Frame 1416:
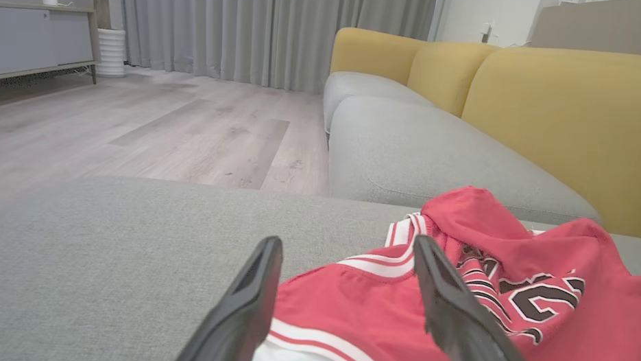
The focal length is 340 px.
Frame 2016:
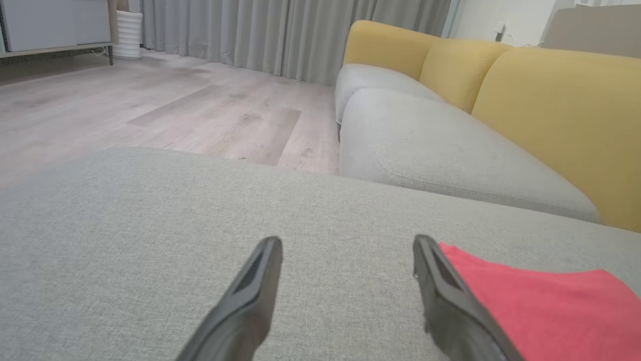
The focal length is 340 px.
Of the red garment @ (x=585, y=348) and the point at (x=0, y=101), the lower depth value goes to the red garment @ (x=585, y=348).
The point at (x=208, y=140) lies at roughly 1599 millimetres from the camera.
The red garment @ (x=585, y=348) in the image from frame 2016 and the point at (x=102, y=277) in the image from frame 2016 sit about 348 millimetres from each other.
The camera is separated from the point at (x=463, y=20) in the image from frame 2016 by 2897 millimetres.
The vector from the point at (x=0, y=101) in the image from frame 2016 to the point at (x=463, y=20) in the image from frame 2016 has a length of 3127 millimetres.
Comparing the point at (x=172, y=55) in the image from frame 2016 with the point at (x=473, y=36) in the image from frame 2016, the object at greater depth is the point at (x=172, y=55) in the image from frame 2016.
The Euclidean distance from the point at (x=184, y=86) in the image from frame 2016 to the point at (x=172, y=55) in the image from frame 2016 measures 1417 millimetres.
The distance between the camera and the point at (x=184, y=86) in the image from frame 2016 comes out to 2467 millimetres.
